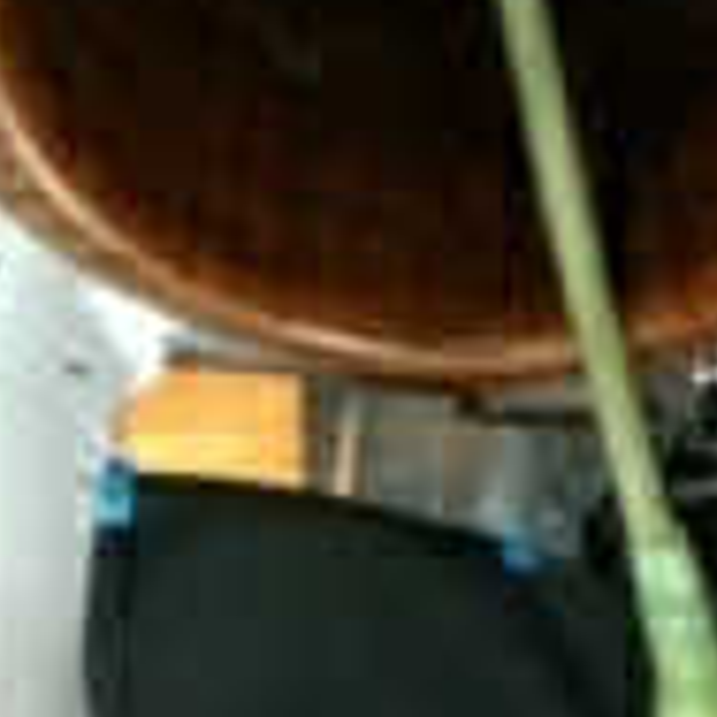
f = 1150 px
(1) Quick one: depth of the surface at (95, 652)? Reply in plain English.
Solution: 113.3 centimeters.
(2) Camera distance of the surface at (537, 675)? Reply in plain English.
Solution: Somewhere near 108.0 centimeters.
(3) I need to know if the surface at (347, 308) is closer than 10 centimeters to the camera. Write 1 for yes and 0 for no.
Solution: 0
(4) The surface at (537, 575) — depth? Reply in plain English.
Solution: Its depth is about 113.9 centimeters.
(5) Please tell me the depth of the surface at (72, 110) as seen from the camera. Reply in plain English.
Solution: Its depth is about 10.5 centimeters.
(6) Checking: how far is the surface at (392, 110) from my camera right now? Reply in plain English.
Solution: Around 14.1 centimeters.
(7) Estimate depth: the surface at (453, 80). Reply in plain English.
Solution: Around 14.5 centimeters.
